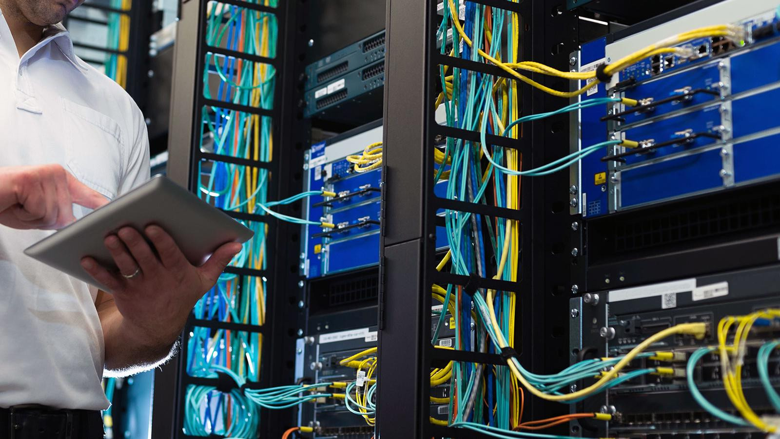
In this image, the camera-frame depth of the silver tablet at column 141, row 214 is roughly 171.1 cm.
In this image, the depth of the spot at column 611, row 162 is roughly 200.5 cm.
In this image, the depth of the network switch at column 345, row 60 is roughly 254.2 cm.
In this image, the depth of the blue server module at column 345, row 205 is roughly 248.0 cm.
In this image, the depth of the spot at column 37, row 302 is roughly 191.9 cm.
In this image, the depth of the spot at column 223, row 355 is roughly 256.2 cm.
